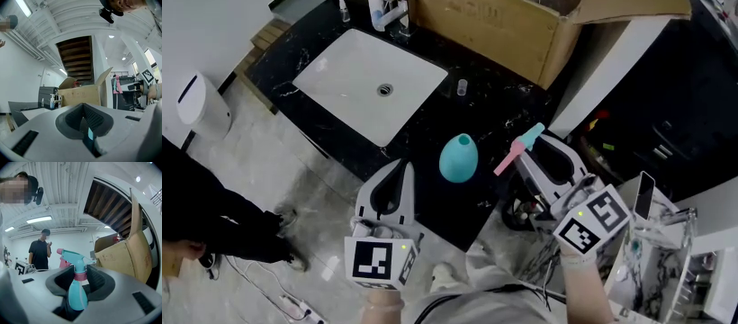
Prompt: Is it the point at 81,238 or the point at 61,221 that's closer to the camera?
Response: the point at 61,221

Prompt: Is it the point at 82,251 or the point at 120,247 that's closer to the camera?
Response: the point at 120,247

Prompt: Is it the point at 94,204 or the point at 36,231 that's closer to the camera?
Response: the point at 94,204

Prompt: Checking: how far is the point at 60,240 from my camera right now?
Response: roughly 2.67 m

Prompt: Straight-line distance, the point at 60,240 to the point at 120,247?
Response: roughly 2.83 m

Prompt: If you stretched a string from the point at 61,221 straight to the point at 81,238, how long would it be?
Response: roughly 1.53 m

